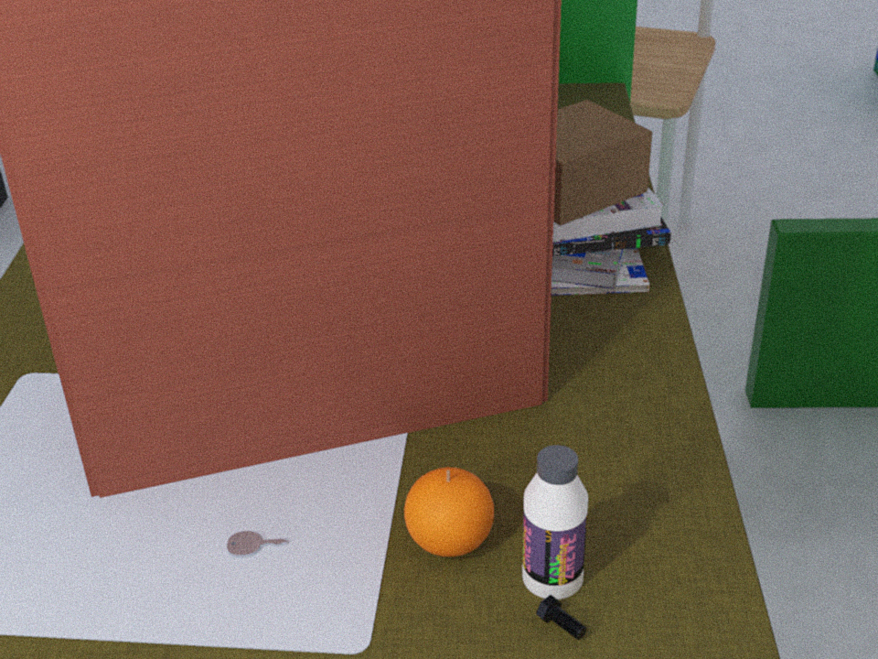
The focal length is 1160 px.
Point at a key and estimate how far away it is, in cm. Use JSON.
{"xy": [249, 544], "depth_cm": 95.5}
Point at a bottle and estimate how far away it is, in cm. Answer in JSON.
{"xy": [554, 525], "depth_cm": 85.9}
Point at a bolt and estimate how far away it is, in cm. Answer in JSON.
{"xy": [560, 617], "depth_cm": 87.1}
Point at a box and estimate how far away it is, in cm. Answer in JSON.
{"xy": [597, 160], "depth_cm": 123.4}
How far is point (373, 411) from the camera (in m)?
1.048
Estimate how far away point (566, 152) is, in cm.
122.5
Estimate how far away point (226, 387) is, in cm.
98.7
